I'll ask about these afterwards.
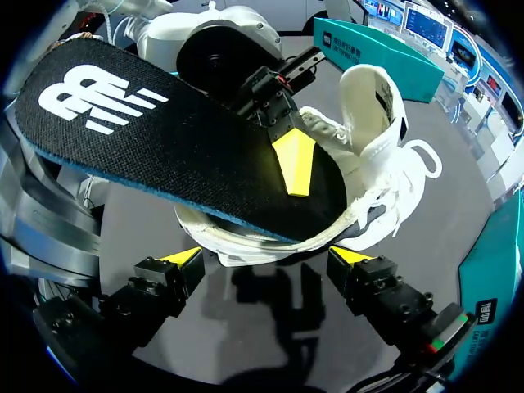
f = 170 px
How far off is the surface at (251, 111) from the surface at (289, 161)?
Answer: About 2.7 in apart.
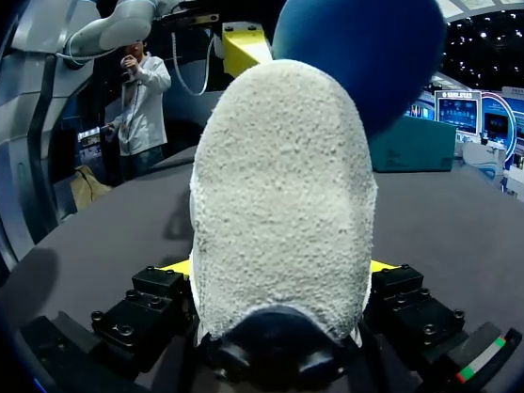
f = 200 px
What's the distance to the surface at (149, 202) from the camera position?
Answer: The surface at (149, 202) sits about 11.6 in away.
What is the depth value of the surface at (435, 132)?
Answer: The surface at (435, 132) sits about 13.7 in away.
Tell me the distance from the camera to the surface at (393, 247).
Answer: Depth: 6.3 in.
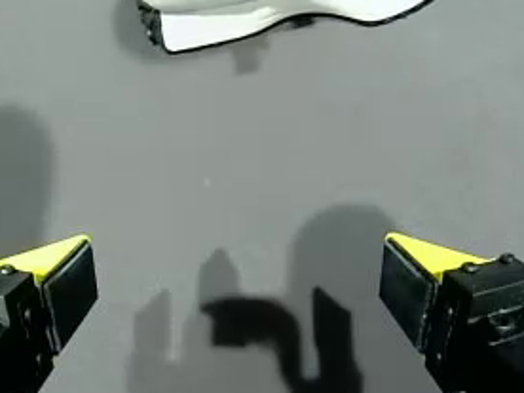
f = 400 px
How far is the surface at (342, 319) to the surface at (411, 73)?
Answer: The distance is about 6.9 in.
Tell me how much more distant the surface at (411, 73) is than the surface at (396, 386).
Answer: Depth difference is 1.9 in.
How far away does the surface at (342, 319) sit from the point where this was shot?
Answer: It's about 9.2 in away.
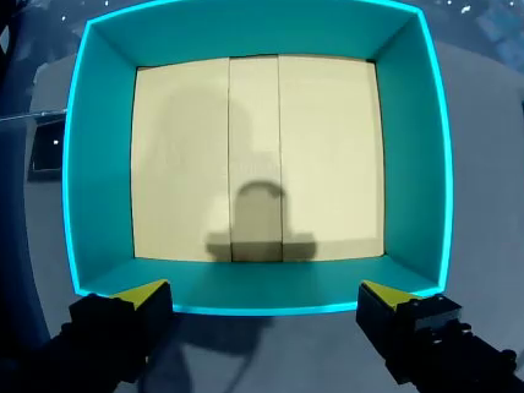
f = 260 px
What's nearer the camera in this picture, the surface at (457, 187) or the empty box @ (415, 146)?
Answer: The nearer one is the empty box @ (415, 146).
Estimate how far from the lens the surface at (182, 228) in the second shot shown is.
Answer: About 8.6 in from the camera.
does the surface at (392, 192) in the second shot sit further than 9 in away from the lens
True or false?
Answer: True
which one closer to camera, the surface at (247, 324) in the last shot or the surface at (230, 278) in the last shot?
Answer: I'd say the surface at (230, 278) in the last shot.
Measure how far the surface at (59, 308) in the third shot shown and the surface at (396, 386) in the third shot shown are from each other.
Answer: Best guess: 8.0 in.
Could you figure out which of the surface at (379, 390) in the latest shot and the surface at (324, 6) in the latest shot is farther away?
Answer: That's the surface at (379, 390) in the latest shot.
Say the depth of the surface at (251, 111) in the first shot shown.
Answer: Roughly 5.4 in from the viewpoint.
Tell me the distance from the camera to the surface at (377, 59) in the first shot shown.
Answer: About 9.3 in from the camera.
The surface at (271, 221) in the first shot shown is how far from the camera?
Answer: Close to 3.3 in.
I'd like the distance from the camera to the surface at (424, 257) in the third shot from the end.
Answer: 5.3 in from the camera.
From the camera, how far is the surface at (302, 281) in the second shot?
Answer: Close to 1.9 in.
